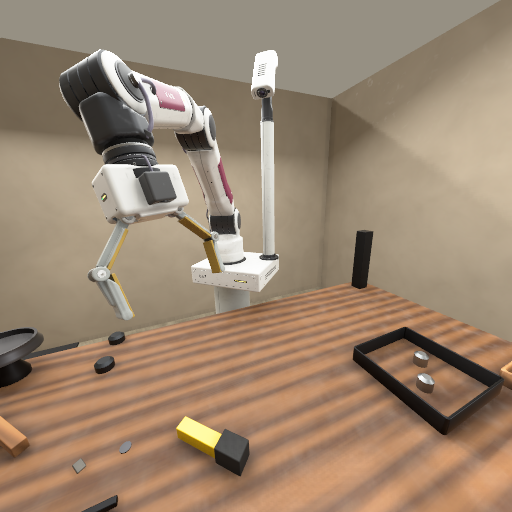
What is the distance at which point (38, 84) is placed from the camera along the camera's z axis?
136.3 cm

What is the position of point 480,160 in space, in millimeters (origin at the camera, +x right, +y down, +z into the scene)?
(1322, -562, 1255)

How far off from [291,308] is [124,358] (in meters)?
0.59

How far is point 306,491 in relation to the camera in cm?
33.1

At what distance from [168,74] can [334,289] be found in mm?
1947

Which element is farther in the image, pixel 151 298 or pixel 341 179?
pixel 341 179

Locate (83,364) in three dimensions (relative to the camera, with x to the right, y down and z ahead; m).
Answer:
(-0.487, 0.306, 0.602)

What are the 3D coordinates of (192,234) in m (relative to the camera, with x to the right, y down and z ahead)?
(-0.586, -0.198, 1.967)

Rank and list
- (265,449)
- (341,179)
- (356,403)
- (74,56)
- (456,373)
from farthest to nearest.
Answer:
(341,179) → (74,56) → (456,373) → (356,403) → (265,449)

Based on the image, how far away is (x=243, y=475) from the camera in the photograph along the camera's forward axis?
35.3 cm

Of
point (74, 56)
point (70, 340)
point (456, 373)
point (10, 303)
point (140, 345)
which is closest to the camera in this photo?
point (456, 373)

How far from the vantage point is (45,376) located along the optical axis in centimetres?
56.4

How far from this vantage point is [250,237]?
220.6 centimetres

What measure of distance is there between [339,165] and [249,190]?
3.256 feet

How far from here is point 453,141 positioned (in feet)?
4.45

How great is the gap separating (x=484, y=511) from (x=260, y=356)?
1.464 ft

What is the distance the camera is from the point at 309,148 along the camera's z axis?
223.0cm

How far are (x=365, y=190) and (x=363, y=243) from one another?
50.24 inches

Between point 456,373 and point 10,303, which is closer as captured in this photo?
point 456,373

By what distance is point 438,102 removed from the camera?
4.589ft

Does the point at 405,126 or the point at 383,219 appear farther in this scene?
the point at 383,219

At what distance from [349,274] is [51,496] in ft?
7.79

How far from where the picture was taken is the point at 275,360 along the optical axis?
0.60m
